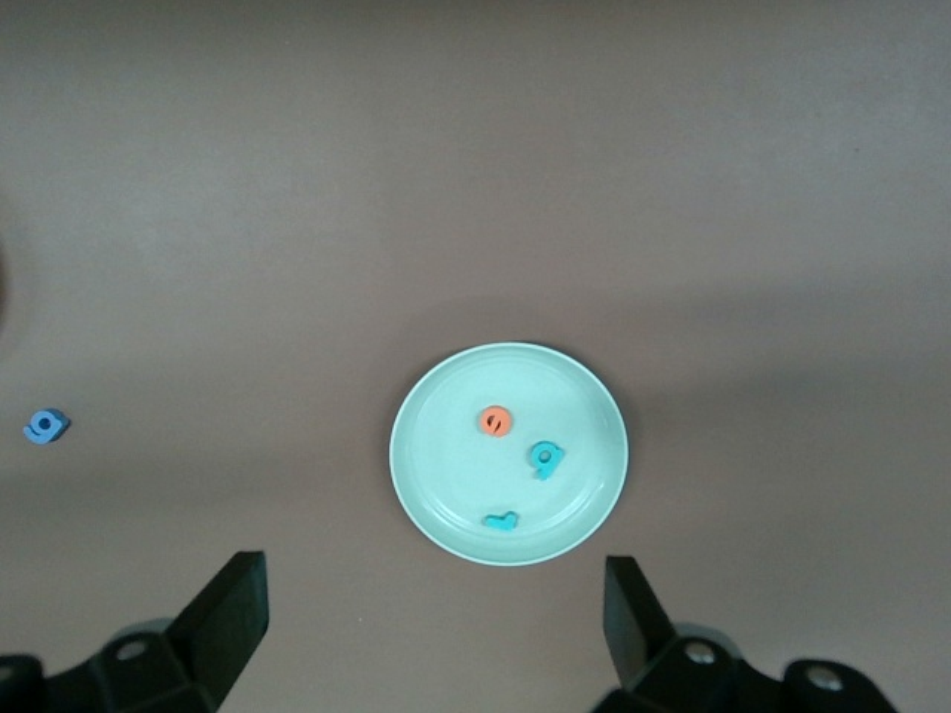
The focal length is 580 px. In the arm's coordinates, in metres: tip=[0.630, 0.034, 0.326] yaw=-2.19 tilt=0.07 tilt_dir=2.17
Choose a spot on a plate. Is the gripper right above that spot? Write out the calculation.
Plate: at (510, 437)
Spot straight below the gripper: (471, 362)
Gap right in the picture ≈ 0.032 m
Gap up in the picture ≈ -0.068 m
Picture right, in the arm's axes = (cos(yaw), sin(yaw)) = (cos(-2.19), sin(-2.19)) = (-0.580, -0.814)
Picture up, in the arm's axes = (-sin(yaw), cos(yaw)) = (0.814, -0.580)
Move = gap right * picture right + gap up * picture up = 0.032 * (-0.580, -0.814) + (-0.068) * (0.814, -0.580) = (-0.074, 0.013) m
Goal = tip + move = (0.630, 0.034) + (-0.074, 0.013) = (0.556, 0.047) m
Distance to move = sqrt((-0.074)^2 + 0.013^2) = 0.075 m
Lined up (within 0.02 m)? 0.075 >= 0.02, so no
